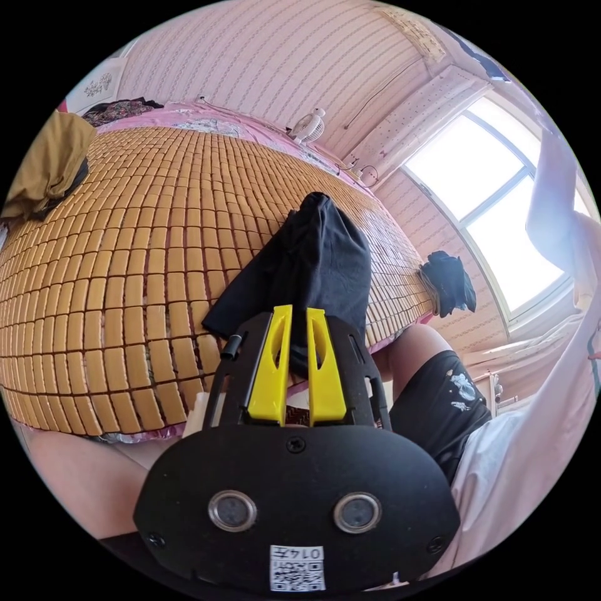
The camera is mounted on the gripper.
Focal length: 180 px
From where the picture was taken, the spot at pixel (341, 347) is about 0.09 m away.
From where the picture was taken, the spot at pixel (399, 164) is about 1.15 m away.
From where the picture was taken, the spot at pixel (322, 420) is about 0.06 m away.
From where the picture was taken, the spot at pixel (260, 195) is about 0.31 m away.
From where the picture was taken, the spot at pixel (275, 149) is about 0.53 m away.
